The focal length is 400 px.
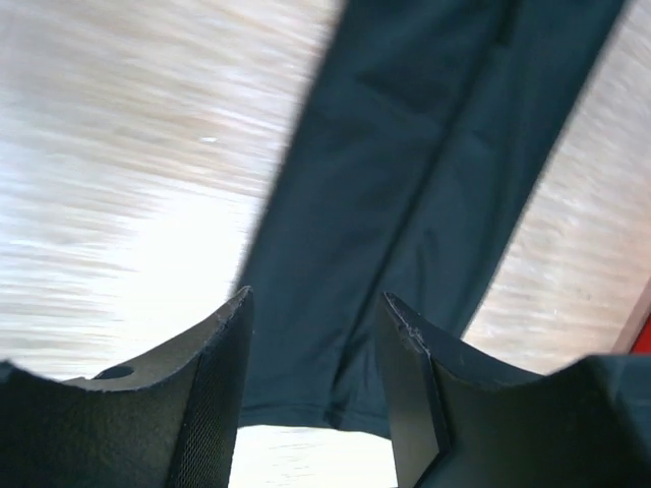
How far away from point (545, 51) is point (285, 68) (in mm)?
208

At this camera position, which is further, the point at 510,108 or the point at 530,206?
the point at 530,206

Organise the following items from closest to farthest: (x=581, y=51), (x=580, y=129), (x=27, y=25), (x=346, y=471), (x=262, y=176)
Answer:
(x=27, y=25), (x=262, y=176), (x=581, y=51), (x=580, y=129), (x=346, y=471)

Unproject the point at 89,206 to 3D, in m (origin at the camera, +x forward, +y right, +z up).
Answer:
(0.226, -0.135, 0.022)

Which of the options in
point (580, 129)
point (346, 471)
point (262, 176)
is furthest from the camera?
point (346, 471)

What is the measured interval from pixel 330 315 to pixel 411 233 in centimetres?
9.1

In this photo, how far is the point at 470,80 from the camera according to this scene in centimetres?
29.1

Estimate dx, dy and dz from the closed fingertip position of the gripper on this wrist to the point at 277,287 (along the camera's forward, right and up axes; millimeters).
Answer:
(138, -32, -11)

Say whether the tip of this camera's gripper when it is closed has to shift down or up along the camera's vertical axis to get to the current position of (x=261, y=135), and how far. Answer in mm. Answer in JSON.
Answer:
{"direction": "up", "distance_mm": 88}

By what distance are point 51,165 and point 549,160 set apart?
14.70 inches

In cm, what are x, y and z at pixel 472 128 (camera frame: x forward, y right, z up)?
(30.4, 11.2, 9.0)

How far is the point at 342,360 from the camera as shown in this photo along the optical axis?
329 mm

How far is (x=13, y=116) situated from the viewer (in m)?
0.200

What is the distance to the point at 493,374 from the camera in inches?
2.75

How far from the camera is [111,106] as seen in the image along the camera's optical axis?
0.703 feet

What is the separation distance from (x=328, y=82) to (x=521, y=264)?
25.6cm

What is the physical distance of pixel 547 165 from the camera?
35.1 centimetres

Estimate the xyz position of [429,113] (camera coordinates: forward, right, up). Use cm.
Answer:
(28.7, 7.4, 9.6)

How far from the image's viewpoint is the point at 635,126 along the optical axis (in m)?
0.380

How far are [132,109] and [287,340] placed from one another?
0.612 ft

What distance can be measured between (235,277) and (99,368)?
0.105 metres

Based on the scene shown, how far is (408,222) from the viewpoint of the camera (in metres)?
0.311

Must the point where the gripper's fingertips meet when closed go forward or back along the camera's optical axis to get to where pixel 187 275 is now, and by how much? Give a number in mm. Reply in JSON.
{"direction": "forward", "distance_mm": 111}

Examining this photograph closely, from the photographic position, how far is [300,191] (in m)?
0.271

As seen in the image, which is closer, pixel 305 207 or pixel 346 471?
pixel 305 207

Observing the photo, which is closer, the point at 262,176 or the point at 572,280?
the point at 262,176

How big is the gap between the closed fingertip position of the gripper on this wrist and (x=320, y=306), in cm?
15.9
